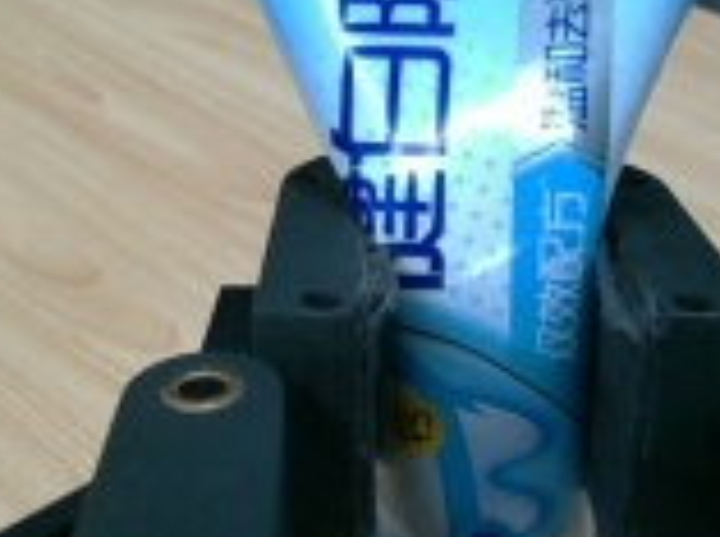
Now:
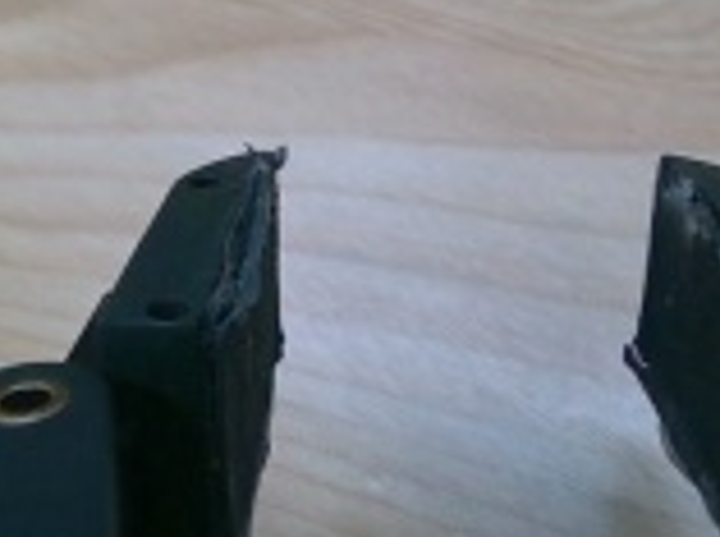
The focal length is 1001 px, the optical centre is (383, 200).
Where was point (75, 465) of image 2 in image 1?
on the gripper
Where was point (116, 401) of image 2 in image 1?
on the gripper
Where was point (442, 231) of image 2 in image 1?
out of view
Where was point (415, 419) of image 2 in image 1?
out of view
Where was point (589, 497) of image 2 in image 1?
out of view
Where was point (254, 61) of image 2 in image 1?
out of view
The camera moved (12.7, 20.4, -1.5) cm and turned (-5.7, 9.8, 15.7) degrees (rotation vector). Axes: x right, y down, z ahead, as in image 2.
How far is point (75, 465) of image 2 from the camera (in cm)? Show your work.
Match in image 1: it moves with the camera, so can't triangulate
Depth by eye ≈ 6.3 cm
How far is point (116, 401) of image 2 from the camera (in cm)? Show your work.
Match in image 1: it moves with the camera, so can't triangulate
Depth by eye ≈ 7.3 cm
